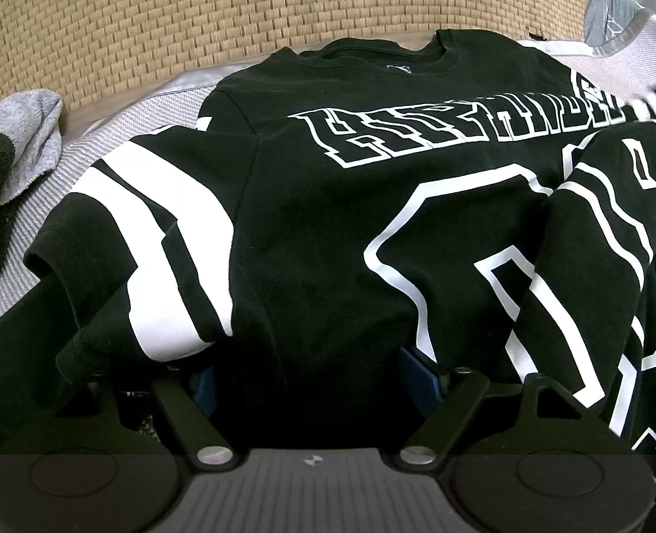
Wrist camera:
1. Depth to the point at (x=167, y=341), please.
8.8 centimetres
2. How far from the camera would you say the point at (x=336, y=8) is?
30.7 centimetres
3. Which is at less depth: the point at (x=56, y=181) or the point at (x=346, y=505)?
the point at (x=346, y=505)
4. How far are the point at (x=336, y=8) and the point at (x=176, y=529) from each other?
42.8 centimetres
